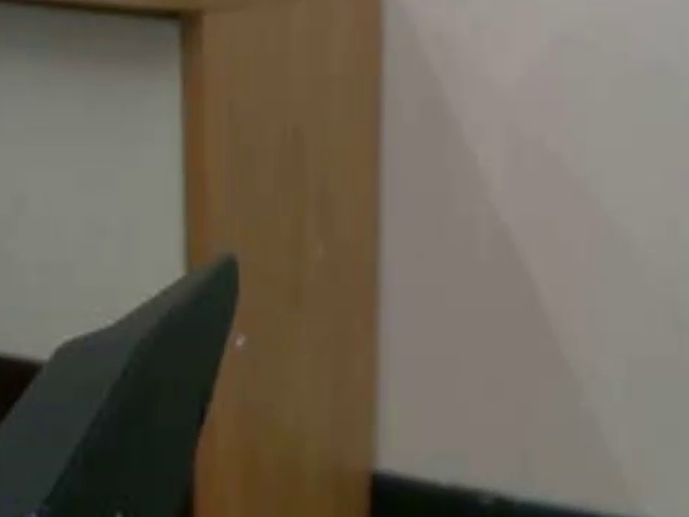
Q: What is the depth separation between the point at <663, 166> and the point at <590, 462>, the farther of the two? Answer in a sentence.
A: In this image, the point at <590, 462> is behind the point at <663, 166> by roughly 10.0 cm.
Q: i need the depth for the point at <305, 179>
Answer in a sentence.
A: The depth of the point at <305, 179> is 50.2 cm.
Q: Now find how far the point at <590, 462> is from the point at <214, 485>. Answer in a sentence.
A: Measured in 3D, the distance from the point at <214, 485> to the point at <590, 462> is 44.5 cm.
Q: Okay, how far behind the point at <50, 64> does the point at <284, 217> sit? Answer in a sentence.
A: Compared with the point at <50, 64>, the point at <284, 217> is farther from the lens by 9.6 cm.
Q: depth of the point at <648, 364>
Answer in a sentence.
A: The z-distance from the camera to the point at <648, 364> is 67.2 cm.
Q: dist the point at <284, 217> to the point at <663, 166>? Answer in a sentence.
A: The point at <284, 217> and the point at <663, 166> are 36.5 cm apart.
